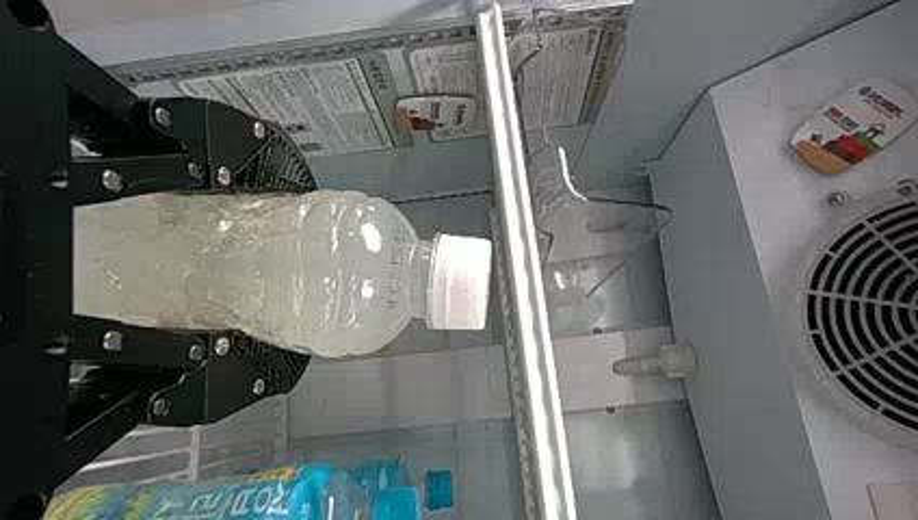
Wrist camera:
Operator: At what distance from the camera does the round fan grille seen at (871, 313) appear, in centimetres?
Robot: 31.2
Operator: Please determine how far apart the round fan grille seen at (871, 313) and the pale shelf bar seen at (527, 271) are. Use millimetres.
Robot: 255
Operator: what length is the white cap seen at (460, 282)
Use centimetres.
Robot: 2.8
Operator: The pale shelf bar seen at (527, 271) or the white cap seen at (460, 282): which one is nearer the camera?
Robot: white cap
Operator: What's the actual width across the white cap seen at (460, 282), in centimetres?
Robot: 1.8
